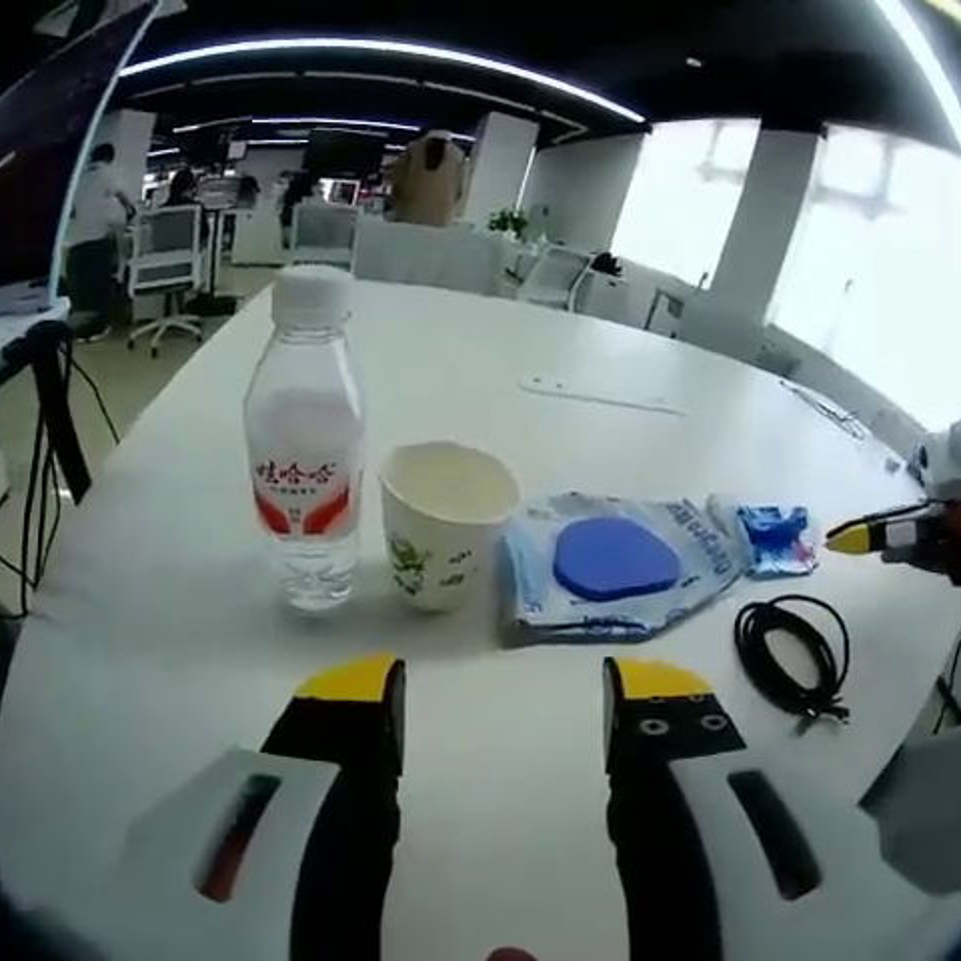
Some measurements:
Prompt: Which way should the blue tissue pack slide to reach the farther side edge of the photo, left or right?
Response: left

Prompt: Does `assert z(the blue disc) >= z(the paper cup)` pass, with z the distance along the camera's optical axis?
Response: yes

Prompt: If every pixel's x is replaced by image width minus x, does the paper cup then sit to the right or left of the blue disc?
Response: right

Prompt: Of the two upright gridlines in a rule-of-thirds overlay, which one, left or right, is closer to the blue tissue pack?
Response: right

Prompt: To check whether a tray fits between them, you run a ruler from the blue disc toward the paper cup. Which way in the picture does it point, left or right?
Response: left

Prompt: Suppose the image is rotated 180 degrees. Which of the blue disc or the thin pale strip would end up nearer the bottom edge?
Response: the thin pale strip

